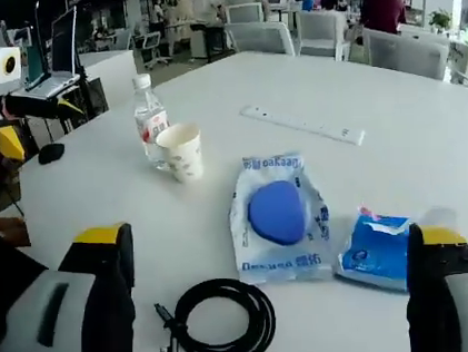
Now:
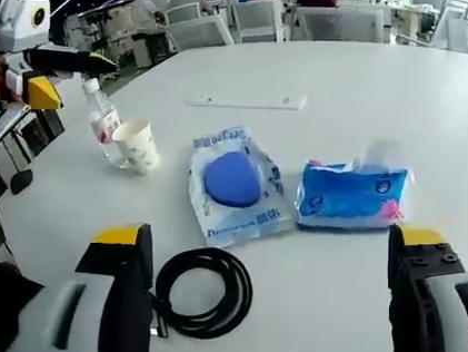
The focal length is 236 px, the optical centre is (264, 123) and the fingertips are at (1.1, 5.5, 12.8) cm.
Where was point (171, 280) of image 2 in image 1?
[192, 304]
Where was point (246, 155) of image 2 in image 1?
[296, 187]
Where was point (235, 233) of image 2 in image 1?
[271, 272]
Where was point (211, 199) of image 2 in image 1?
[252, 230]
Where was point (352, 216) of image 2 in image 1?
[394, 277]
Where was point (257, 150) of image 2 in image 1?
[308, 184]
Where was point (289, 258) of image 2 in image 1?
[320, 307]
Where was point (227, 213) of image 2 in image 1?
[266, 248]
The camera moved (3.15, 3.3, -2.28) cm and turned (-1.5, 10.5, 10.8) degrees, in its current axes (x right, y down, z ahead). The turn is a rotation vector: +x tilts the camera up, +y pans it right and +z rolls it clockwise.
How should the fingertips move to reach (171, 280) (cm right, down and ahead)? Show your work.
Match in image 1: (192, 304)
Lens distortion: too large to triangulate
Depth ≈ 21.4 cm
Right of the camera ≈ -10.8 cm
Down from the camera ≈ 18.3 cm
Offset = (right, down, depth) - fingertips = (-10.8, 18.3, 21.4) - (1.1, 5.5, 12.8) = (-11.9, 12.8, 8.6) cm
Is that point where the fingertips would close? no
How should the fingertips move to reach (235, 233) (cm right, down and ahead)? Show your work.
Match in image 1: (271, 272)
Lens distortion: too large to triangulate
Depth ≈ 25.5 cm
Right of the camera ≈ -3.4 cm
Down from the camera ≈ 13.0 cm
Offset = (right, down, depth) - fingertips = (-3.4, 13.0, 25.5) - (1.1, 5.5, 12.8) = (-4.5, 7.5, 12.7) cm
Is that point where the fingertips would close? no
